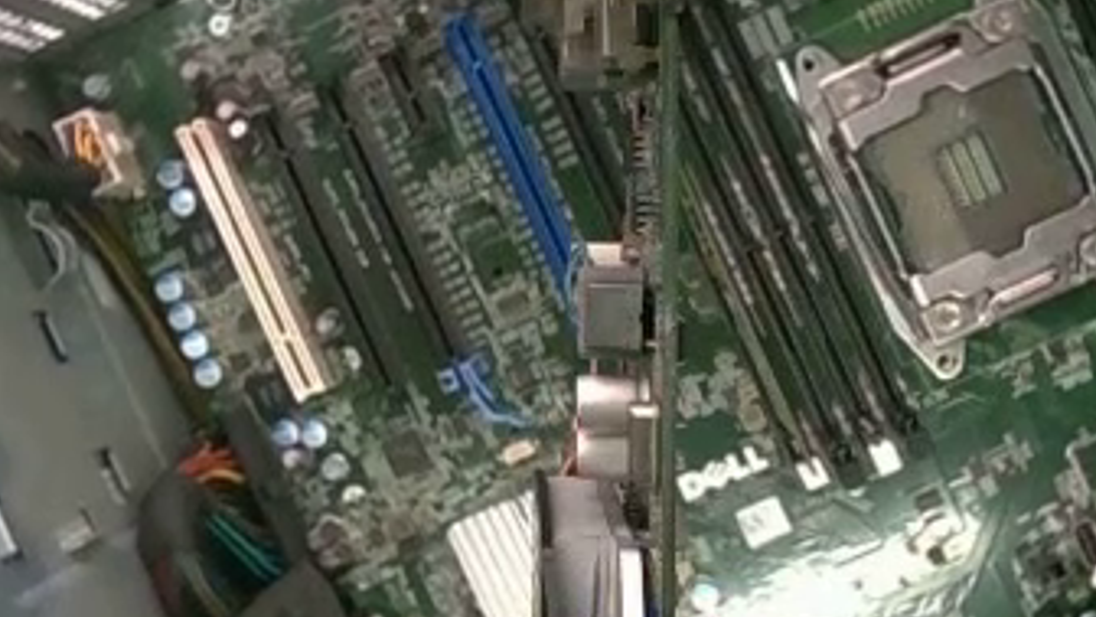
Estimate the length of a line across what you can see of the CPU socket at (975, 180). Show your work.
Physical size ~ 8.2 cm
Edge pixels: (913, 39), (1031, 305)
Size in pixels = sqrt((1031 - 913)**2 + (305 - 39)**2) = 291 px
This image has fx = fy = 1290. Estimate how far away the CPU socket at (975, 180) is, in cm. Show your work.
Distance from the camera = focal length * physical size / size in pixels = 1290 * 8.2 / 291 = 36.4 cm
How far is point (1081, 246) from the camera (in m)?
0.362
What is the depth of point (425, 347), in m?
0.377
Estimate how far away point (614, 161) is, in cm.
37.1
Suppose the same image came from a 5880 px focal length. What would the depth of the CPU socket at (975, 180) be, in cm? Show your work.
Distance from the camera = focal length * physical size / size in pixels = 5880 * 8.2 / 291 = 165.7 cm
